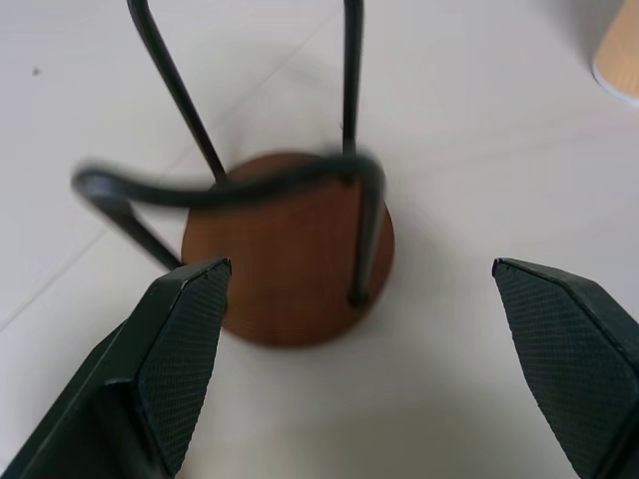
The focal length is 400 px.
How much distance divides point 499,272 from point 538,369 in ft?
0.085

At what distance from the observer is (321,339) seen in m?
0.176

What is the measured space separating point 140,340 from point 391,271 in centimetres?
13.9

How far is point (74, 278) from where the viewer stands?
196mm

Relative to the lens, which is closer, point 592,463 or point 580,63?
point 592,463

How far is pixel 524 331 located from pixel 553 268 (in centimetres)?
1.6

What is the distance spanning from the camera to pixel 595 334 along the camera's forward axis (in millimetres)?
65

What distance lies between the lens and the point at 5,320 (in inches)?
7.49

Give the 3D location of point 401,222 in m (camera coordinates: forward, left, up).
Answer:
(0.195, -0.040, 0.010)

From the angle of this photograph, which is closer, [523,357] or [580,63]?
[523,357]

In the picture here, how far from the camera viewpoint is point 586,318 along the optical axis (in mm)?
67

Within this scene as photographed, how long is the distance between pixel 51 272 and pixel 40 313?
21 millimetres

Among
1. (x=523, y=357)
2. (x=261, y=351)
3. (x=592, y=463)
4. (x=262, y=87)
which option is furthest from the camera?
(x=262, y=87)

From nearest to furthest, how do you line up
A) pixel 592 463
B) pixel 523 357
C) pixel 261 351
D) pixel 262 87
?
1. pixel 592 463
2. pixel 523 357
3. pixel 261 351
4. pixel 262 87

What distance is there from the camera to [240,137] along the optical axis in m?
0.219

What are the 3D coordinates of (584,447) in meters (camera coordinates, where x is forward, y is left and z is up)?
(0.067, -0.046, -0.036)

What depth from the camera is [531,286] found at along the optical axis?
85 mm

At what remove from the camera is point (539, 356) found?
0.270ft

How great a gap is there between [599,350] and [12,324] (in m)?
0.234

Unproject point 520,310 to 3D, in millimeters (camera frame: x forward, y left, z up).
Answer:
(91, -46, -16)

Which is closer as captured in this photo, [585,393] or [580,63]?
[585,393]

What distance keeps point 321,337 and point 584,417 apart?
11.8 cm

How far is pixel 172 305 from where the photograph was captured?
0.069 metres
